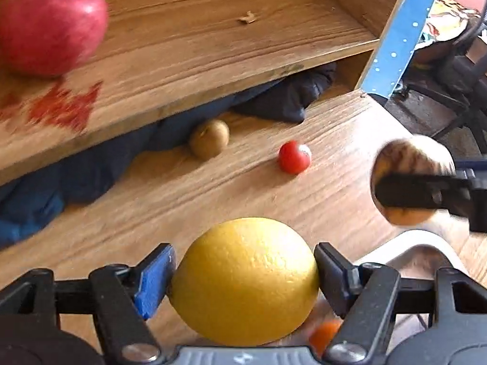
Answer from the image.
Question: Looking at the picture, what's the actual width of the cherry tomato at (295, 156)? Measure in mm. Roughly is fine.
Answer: 25

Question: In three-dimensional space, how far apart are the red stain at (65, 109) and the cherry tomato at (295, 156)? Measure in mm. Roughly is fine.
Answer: 163

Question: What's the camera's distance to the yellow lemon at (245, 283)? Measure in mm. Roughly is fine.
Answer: 112

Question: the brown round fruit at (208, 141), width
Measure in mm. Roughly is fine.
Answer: 31

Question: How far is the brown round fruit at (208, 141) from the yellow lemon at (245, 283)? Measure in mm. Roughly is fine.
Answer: 149

